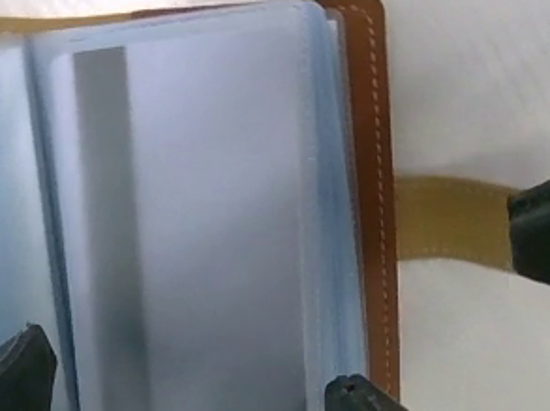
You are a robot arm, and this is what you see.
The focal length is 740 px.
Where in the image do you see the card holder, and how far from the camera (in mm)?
[14, 226], 154 millimetres

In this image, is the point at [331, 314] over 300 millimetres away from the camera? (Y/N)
N

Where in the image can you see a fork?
Can't see any fork

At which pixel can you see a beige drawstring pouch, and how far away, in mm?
Beige drawstring pouch not found

